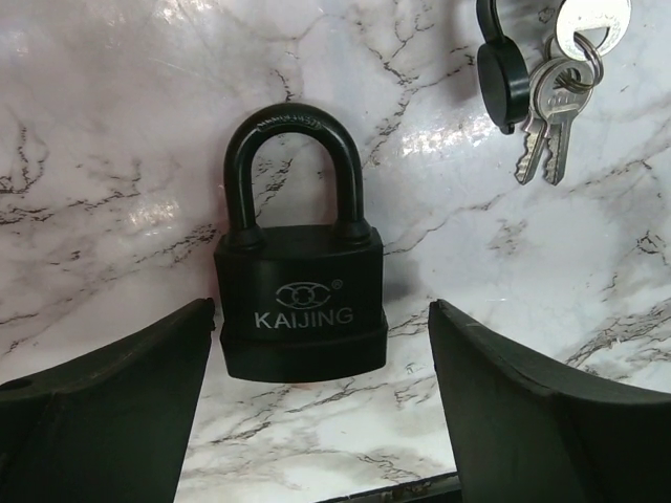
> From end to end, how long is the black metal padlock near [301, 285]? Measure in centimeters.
~8.8 cm.
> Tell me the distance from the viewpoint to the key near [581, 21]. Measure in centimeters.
~10.5 cm.
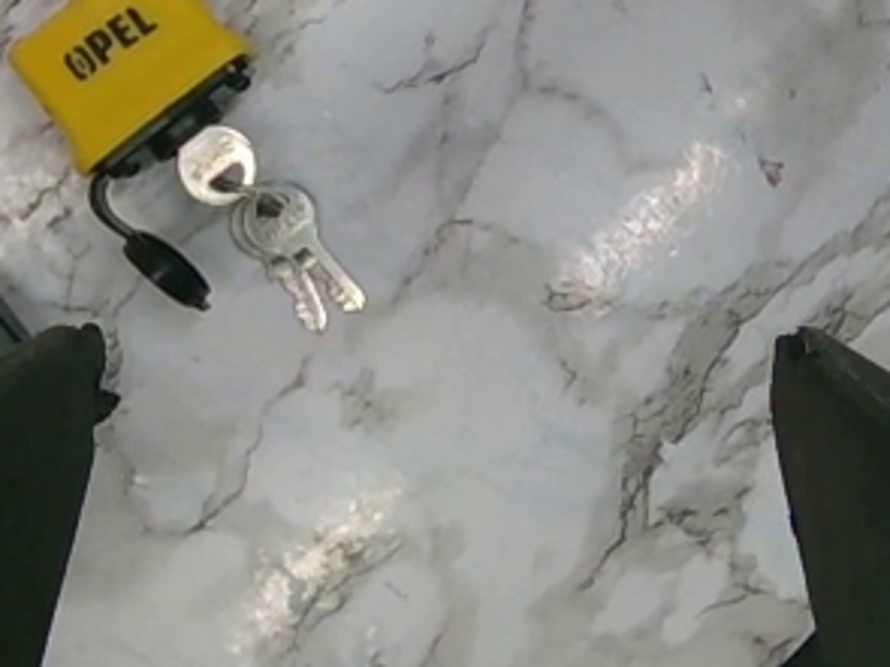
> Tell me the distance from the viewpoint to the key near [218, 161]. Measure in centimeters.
~28.3 cm.
